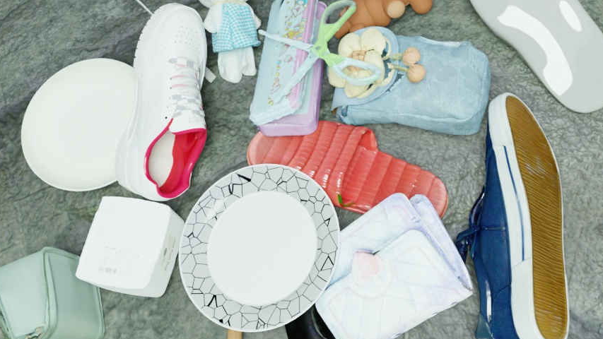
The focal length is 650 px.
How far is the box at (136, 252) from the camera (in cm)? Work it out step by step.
Edges: (143, 199), (118, 292)
Real size parallel to the image plane ≈ 11.7 cm
Size in the image = sqrt((143 - 118)^2 + (292 - 199)^2) = 96 px
Distance from the camera = focal length * real size / size in the image = 650 * 11.7 / 96 = 79.2 cm
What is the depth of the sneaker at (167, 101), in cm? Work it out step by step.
Edges: (188, 6), (150, 200)
Real size parallel to the image plane ≈ 23.4 cm
Size in the image = sqrt((188 - 150)^2 + (200 - 6)^2) = 198 px
Distance from the camera = focal length * real size / size in the image = 650 * 23.4 / 198 = 76.8 cm
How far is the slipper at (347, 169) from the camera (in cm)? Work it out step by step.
Edges: (274, 136), (443, 217)
Real size parallel to the image plane ≈ 22.1 cm
Size in the image = sqrt((443 - 274)^2 + (217 - 136)^2) = 187 px
Distance from the camera = focal length * real size / size in the image = 650 * 22.1 / 187 = 76.8 cm
